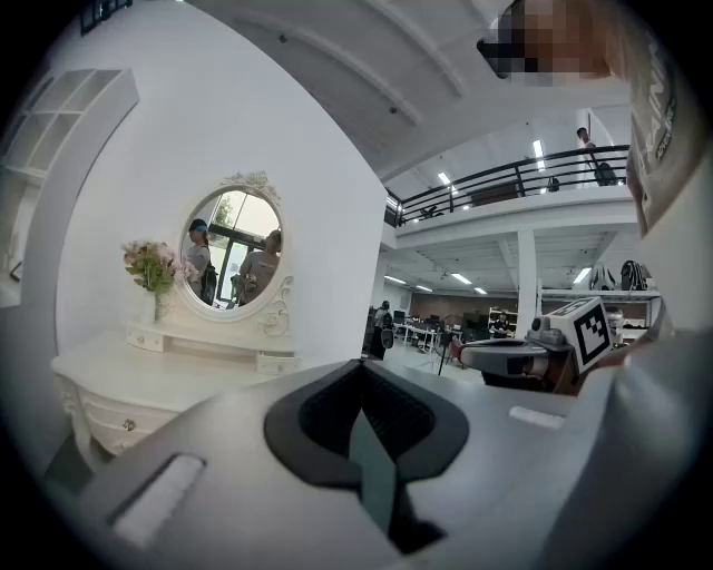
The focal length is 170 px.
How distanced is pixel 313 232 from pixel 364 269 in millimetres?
436

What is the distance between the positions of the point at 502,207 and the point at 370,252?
92.01 inches

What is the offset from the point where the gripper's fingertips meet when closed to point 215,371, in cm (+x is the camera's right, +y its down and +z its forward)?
(-51.4, 26.4, 33.9)

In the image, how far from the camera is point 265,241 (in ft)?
2.473

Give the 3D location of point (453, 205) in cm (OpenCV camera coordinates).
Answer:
(188.4, -151.9, 288.1)

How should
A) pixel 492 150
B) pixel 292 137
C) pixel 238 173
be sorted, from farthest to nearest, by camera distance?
pixel 492 150 → pixel 292 137 → pixel 238 173

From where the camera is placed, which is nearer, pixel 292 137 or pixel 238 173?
pixel 238 173

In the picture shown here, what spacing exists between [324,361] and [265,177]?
1046 millimetres

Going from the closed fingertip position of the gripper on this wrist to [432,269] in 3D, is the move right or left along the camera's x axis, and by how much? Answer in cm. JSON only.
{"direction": "right", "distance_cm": 210.7}

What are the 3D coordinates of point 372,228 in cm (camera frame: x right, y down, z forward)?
(10.6, -39.5, 120.0)

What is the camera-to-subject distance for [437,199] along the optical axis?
3.210 metres

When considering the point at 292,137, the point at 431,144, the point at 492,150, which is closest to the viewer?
the point at 292,137

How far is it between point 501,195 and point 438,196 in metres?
1.238

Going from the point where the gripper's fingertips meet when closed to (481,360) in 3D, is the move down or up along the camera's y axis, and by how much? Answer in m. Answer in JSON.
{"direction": "down", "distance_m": 0.039}

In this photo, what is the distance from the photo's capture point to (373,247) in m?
1.212

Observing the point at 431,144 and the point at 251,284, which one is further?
the point at 431,144

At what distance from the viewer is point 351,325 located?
3.530 ft

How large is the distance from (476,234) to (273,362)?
9.830 feet

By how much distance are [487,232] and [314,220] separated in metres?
2.582

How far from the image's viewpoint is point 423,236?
318.9cm

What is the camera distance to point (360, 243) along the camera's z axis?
3.686 feet

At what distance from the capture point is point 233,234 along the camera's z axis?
674mm

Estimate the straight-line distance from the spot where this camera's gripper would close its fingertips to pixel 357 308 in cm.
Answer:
100.5

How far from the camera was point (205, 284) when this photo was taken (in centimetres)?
60.8

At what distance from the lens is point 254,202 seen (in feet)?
2.329

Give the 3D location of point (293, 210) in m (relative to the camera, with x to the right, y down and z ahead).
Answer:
(-0.337, -0.374, 0.807)

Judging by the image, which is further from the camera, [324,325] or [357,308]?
[357,308]
